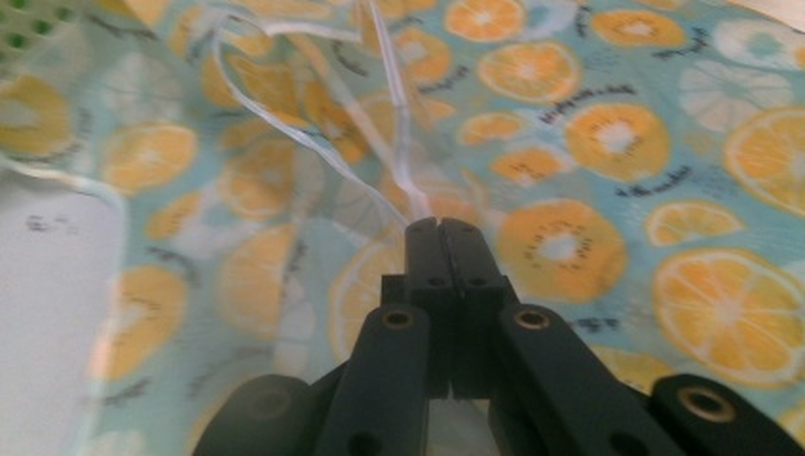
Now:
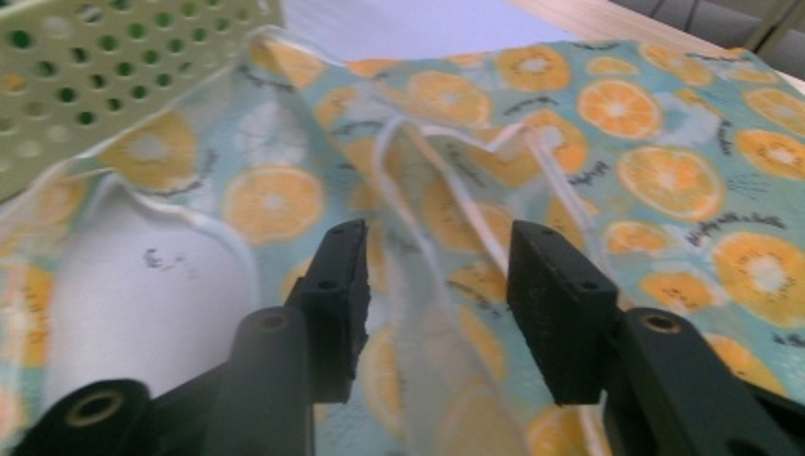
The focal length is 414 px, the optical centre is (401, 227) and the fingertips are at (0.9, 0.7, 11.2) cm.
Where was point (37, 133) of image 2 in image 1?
out of view
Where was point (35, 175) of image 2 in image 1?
out of view
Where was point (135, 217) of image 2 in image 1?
[18, 188]
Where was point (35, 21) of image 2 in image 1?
out of view
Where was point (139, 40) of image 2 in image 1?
out of view
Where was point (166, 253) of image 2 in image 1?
[50, 218]
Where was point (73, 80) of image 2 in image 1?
out of view
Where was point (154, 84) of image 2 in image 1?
[8, 46]
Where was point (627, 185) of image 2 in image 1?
[486, 82]
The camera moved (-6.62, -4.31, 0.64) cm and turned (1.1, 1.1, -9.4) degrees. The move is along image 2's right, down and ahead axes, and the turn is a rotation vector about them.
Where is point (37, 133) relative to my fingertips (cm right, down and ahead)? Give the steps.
In image 1: out of view, so can't triangulate
Estimated depth ~ 20.7 cm
Right of the camera ~ -18.4 cm
Down from the camera ~ -4.7 cm
Offset = (right, down, depth) - fingertips = (-18.4, -4.7, 20.7) - (0.9, 0.7, 11.2) = (-19.3, -5.4, 9.5) cm
Is that point where the fingertips would close? no
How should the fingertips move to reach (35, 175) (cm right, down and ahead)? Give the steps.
In image 1: out of view, so can't triangulate
Estimated depth ~ 21.8 cm
Right of the camera ~ -19.5 cm
Down from the camera ~ -2.7 cm
Offset = (right, down, depth) - fingertips = (-19.5, -2.7, 21.8) - (0.9, 0.7, 11.2) = (-20.4, -3.4, 10.6) cm
Is that point where the fingertips would close? no
